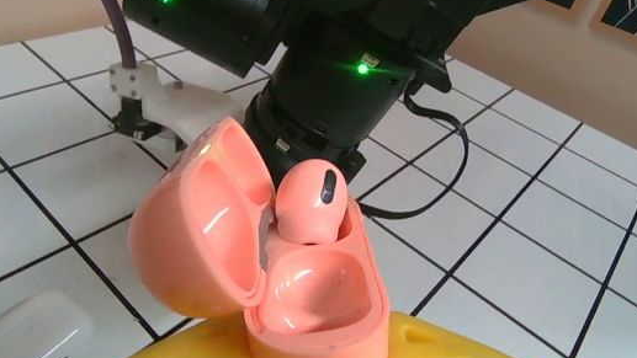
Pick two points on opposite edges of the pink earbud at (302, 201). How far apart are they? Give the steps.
Real size ≈ 1.6 cm
Opposite edges: (275, 201), (348, 201)
Apparent size = 348 − 275 = 73 px
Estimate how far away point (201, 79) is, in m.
0.55
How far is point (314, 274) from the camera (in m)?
0.08
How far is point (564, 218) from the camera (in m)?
0.47
